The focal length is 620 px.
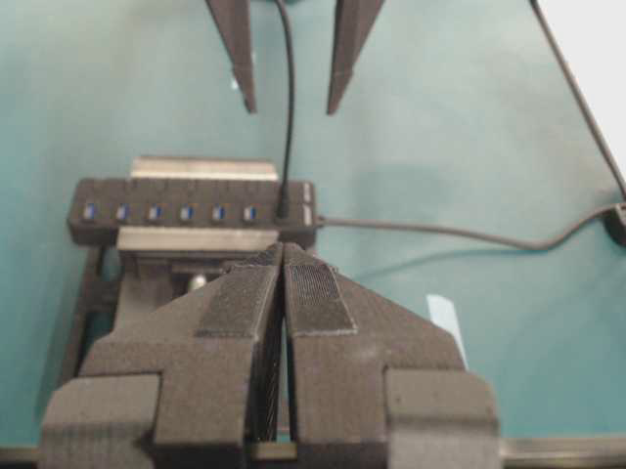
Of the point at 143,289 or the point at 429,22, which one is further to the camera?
the point at 429,22

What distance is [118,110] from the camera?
52.1cm

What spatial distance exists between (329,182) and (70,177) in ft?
0.644

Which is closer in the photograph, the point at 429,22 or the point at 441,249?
the point at 441,249

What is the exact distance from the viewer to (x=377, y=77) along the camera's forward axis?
575 mm

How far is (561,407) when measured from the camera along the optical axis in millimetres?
377

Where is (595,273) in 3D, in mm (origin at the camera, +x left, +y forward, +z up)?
(-210, 445, -30)

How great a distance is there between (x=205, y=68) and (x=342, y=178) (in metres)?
0.177

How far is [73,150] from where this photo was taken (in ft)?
1.597

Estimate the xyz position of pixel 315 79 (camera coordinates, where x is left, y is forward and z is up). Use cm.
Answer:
(-1.3, 56.6, 13.8)

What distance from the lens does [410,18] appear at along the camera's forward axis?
0.643m

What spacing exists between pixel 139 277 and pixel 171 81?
9.08 inches

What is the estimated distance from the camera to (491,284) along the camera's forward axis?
43.2 cm

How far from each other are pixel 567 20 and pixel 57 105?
0.525 meters

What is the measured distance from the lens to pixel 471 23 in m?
0.644

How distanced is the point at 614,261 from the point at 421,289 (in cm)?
15.1

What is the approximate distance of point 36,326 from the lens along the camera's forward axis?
388 mm

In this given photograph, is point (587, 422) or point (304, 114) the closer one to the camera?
point (587, 422)

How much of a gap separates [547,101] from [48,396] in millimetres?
479

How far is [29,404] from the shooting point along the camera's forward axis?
35.6 cm

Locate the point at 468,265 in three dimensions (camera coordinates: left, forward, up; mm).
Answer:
(-118, 442, -24)
